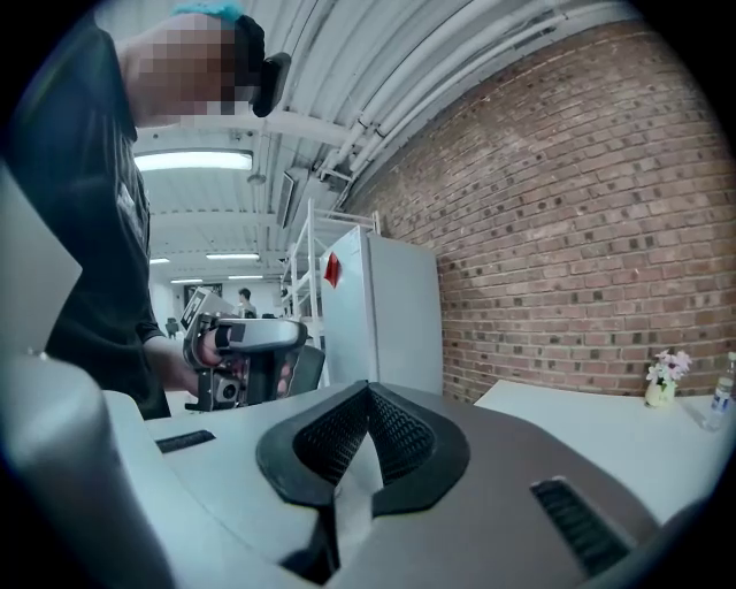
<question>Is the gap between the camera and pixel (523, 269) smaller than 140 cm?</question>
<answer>yes</answer>
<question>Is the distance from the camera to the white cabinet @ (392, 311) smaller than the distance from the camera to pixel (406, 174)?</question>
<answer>yes</answer>
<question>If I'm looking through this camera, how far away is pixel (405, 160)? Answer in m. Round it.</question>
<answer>1.24 m</answer>
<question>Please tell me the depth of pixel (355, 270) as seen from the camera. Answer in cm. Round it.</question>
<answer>73 cm</answer>
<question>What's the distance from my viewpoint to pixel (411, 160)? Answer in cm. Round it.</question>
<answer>119 cm</answer>
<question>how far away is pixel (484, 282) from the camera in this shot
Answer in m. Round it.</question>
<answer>0.82 m</answer>
